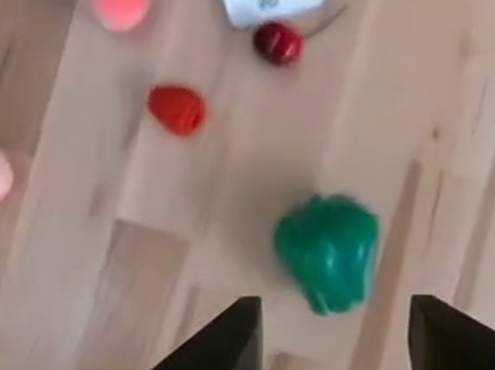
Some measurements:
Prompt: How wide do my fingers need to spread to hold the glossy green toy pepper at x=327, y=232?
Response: 1.8 inches

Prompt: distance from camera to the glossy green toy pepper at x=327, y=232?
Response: 9.8 inches

